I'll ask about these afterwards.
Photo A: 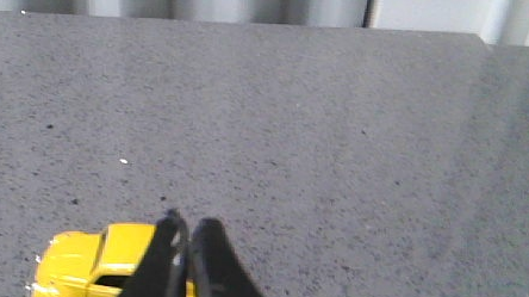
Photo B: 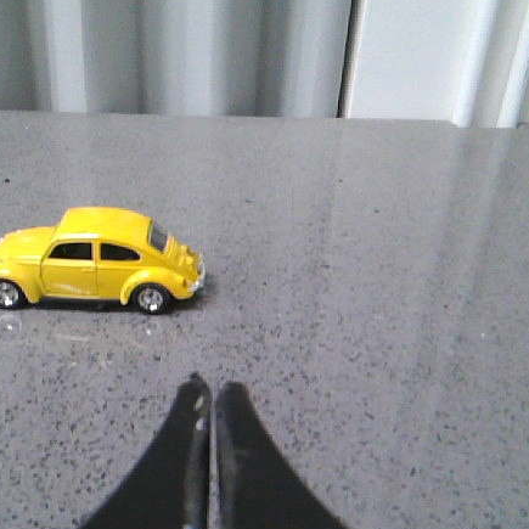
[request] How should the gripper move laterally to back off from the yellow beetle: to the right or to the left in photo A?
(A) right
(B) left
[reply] (A)
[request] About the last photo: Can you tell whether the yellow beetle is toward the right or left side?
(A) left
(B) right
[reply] (A)
